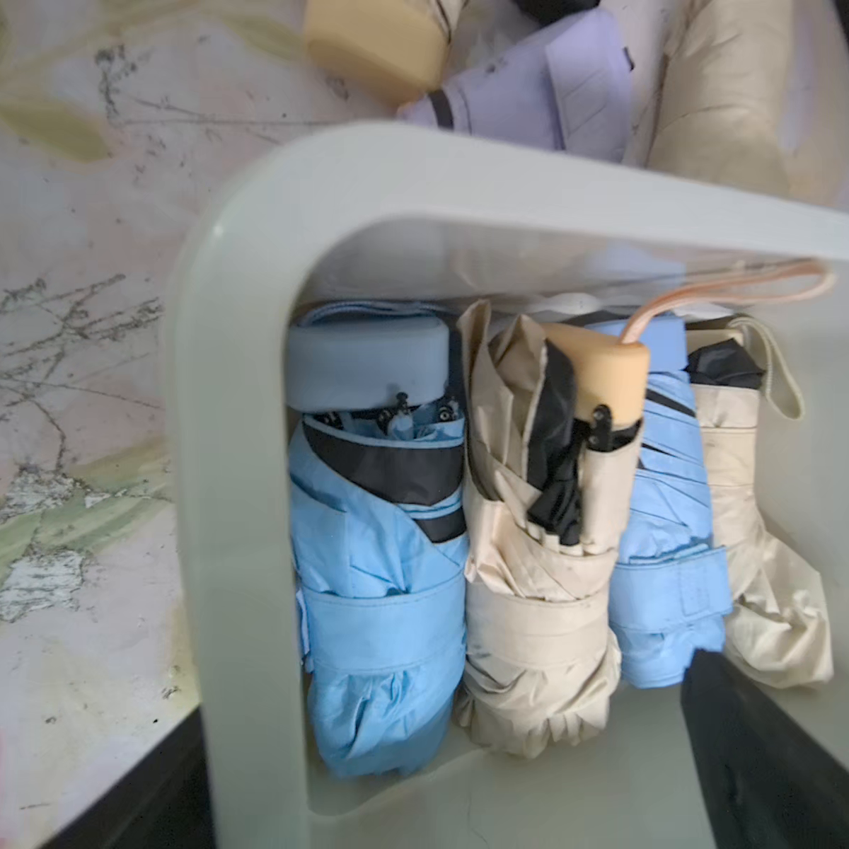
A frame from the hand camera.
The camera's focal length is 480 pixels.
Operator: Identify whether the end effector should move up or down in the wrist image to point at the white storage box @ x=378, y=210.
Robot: Up.
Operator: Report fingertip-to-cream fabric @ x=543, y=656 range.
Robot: 87 mm.
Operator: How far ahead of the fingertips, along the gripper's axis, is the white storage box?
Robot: 8 mm.
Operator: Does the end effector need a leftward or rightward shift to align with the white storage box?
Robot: Left.
